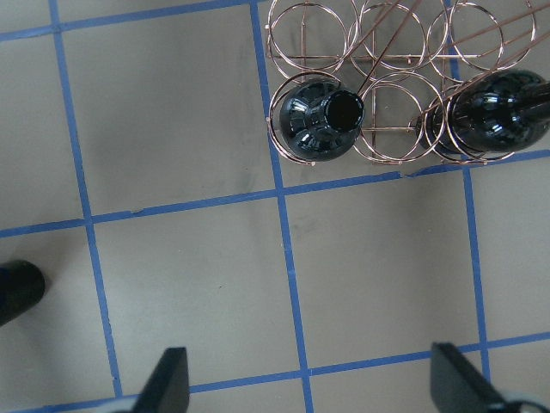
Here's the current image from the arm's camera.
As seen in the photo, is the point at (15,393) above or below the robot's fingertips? below
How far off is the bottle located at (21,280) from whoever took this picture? 18.7in
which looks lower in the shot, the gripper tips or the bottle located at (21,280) the gripper tips
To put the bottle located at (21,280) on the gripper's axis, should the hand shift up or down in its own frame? down
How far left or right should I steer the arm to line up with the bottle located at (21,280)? 12.5in left
